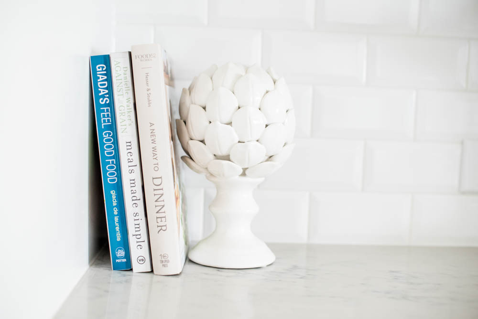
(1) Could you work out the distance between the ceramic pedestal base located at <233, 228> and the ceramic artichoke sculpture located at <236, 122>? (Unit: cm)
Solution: 13.4 cm
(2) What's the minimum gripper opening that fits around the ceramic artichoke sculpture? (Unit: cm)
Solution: 13.0 cm
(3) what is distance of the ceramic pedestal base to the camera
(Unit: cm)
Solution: 72.8 cm
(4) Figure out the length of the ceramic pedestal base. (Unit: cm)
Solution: 10.7 cm
